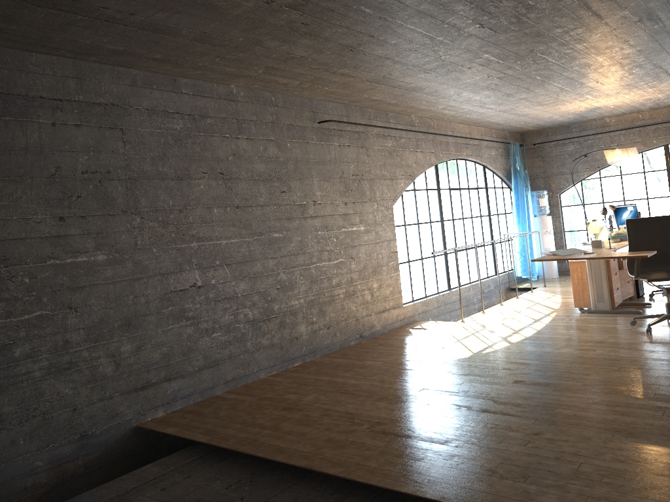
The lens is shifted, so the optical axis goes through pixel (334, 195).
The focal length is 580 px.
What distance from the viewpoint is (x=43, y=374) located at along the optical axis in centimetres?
353

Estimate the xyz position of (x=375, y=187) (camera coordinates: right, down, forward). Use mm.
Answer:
(454, -79, 6511)

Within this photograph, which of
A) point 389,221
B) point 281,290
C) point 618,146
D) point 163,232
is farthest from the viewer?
point 618,146

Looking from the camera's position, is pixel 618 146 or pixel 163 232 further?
pixel 618 146

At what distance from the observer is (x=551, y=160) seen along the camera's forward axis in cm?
987

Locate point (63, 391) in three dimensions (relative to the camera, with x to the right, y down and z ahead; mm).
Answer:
(-1695, 1228, 3609)

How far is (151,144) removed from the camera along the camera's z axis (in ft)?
14.1

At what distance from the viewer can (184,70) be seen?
4403 millimetres

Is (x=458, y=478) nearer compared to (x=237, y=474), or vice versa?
(x=458, y=478)

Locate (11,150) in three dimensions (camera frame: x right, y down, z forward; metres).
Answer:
(-1.97, -0.27, 3.52)

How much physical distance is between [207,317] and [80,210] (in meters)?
1.30

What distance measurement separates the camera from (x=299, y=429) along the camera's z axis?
11.7 feet

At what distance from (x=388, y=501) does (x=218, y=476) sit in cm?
101

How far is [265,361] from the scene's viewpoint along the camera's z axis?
195 inches

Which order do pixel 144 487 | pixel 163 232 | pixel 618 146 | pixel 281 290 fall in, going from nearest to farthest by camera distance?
pixel 144 487 → pixel 163 232 → pixel 281 290 → pixel 618 146

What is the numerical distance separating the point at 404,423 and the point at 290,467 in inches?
28.9

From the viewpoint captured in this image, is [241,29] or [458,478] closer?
[458,478]

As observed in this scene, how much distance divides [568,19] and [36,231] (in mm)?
3832

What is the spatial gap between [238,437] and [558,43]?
3798 mm

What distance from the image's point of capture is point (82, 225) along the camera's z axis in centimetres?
382

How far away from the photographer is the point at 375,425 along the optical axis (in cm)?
349

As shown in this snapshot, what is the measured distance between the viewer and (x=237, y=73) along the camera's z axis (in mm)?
4636

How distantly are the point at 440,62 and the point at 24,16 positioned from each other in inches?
123
